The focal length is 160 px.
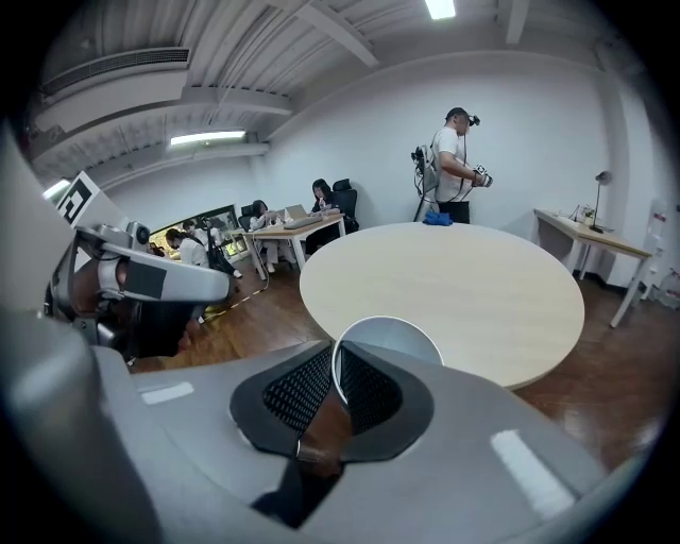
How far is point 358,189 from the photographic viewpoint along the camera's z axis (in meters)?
2.176

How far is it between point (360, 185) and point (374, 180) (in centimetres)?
22.8

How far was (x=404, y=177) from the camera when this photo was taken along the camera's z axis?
1749 mm

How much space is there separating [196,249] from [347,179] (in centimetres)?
215.2

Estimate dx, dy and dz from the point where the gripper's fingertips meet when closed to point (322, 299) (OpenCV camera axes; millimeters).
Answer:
(-33, 20, 256)

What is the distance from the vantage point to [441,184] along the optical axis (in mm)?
1042

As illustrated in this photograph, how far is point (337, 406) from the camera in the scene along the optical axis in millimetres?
684

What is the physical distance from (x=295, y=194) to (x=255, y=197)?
147.2cm

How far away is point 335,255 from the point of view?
612 millimetres

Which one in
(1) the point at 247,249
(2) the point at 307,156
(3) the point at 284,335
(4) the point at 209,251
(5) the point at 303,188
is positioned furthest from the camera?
(1) the point at 247,249

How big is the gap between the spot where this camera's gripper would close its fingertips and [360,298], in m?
0.246

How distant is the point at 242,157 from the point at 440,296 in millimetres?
4611

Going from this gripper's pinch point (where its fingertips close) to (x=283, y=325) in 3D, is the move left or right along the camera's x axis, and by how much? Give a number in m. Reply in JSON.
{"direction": "left", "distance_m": 0.490}

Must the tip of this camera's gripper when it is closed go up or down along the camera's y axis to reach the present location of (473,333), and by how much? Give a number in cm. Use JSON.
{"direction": "down", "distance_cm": 5.2}

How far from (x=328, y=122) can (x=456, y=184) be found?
209.6cm

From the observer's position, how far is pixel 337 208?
5.998 ft

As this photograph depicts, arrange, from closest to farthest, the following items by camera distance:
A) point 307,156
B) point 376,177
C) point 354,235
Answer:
point 354,235
point 376,177
point 307,156

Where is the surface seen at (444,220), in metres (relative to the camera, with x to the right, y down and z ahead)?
(0.564, -0.252, 0.755)

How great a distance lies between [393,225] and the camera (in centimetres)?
90.6

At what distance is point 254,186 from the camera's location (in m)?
3.508

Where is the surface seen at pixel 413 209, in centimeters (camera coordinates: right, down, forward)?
(93.7, -72.9, 186.1)

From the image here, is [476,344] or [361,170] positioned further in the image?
[361,170]

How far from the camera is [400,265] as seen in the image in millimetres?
458

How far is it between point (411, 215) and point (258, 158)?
3.594 meters

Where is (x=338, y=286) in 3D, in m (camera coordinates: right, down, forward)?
(-0.004, 0.048, 0.404)

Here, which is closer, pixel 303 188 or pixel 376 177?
pixel 376 177

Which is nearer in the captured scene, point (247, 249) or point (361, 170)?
point (361, 170)
